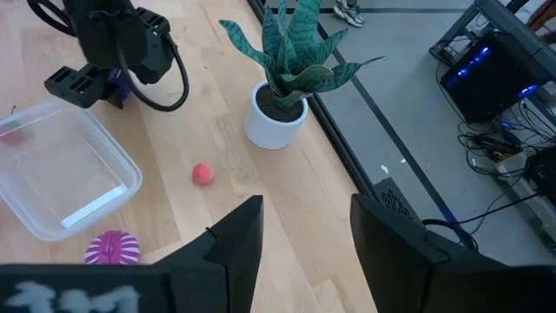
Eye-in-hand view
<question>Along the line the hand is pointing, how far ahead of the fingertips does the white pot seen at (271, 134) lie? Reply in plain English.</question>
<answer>The along-axis distance from the fingertips to the white pot seen at (271, 134) works out to 0.337m.</answer>
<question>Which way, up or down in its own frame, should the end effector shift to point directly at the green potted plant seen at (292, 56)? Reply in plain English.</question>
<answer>In gripper coordinates, the vertical direction toward the green potted plant seen at (292, 56) is up.</answer>
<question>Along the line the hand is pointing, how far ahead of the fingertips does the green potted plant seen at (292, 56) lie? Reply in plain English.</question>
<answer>The along-axis distance from the fingertips to the green potted plant seen at (292, 56) works out to 0.309m.</answer>
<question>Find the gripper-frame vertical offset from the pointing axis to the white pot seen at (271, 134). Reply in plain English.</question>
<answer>The up/down move of the end effector in its own frame that lines it up with the white pot seen at (271, 134) is 0.066m down.</answer>
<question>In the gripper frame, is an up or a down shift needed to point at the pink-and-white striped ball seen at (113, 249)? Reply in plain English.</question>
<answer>In the tool frame, the vertical direction toward the pink-and-white striped ball seen at (113, 249) is down.</answer>
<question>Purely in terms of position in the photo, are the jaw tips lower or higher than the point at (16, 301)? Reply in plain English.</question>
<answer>The jaw tips are higher in the photo.</answer>
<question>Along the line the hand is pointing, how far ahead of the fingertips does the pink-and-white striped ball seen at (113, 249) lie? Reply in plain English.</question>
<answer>The along-axis distance from the fingertips to the pink-and-white striped ball seen at (113, 249) works out to 0.161m.</answer>
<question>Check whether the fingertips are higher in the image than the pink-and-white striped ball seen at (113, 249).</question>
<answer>Yes.</answer>
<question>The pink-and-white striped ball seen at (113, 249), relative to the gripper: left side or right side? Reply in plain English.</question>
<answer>Relative to the gripper, the pink-and-white striped ball seen at (113, 249) is on the left.</answer>
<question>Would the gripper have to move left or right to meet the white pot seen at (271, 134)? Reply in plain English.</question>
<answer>Aligning the TCP with the white pot seen at (271, 134) requires a shift to the left.</answer>
